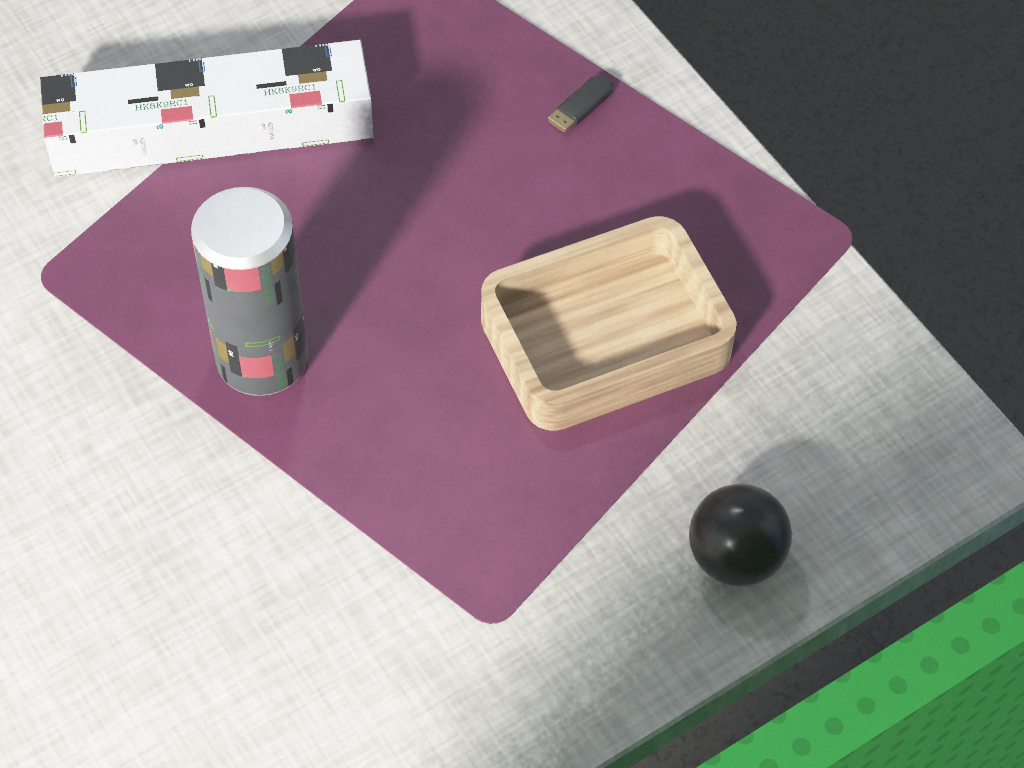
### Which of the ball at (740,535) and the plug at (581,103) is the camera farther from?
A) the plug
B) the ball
A

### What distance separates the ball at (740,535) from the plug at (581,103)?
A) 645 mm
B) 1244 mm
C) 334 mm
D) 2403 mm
C

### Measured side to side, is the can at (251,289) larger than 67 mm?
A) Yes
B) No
B

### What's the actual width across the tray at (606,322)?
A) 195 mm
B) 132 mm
B

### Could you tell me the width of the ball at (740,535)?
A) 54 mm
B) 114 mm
A

